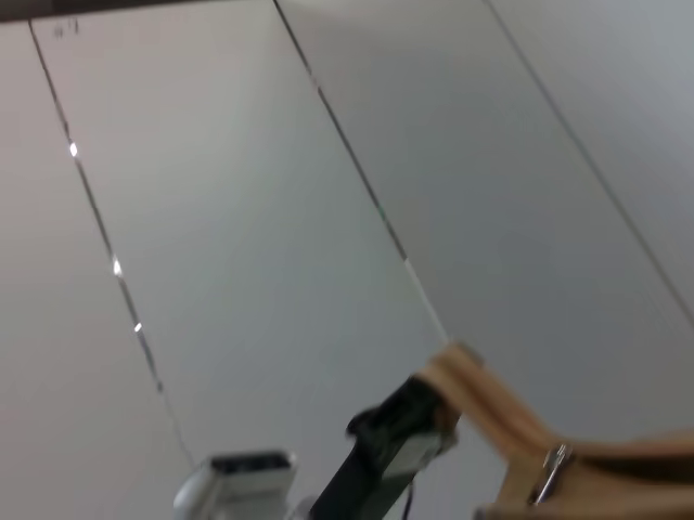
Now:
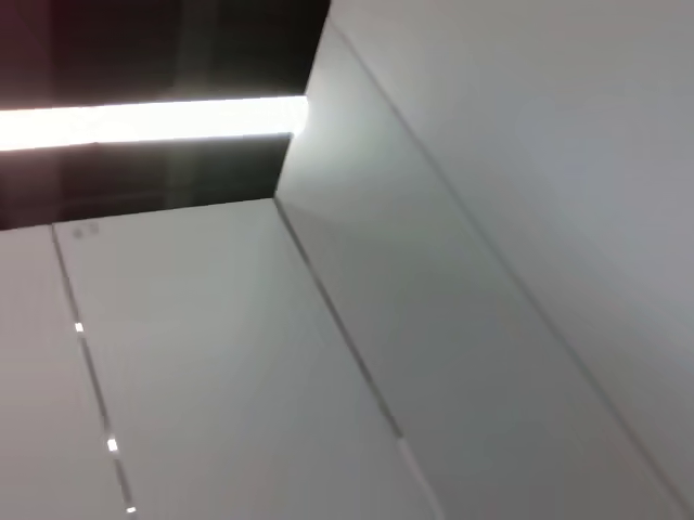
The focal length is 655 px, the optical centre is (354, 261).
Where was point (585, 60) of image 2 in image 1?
out of view
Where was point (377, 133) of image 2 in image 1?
out of view
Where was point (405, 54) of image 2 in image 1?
out of view
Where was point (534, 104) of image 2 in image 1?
out of view
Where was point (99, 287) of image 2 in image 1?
[81, 98]
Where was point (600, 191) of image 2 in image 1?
out of view
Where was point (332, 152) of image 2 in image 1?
out of view
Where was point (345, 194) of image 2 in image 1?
out of view
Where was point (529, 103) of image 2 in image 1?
out of view
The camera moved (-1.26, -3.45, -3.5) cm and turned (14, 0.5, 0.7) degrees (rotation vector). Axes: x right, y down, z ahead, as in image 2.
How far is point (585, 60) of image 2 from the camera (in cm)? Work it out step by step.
In image 1: out of view, so can't triangulate
Depth: about 65.9 cm
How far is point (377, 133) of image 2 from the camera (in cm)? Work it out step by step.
In image 1: out of view, so can't triangulate
Depth: about 98.0 cm
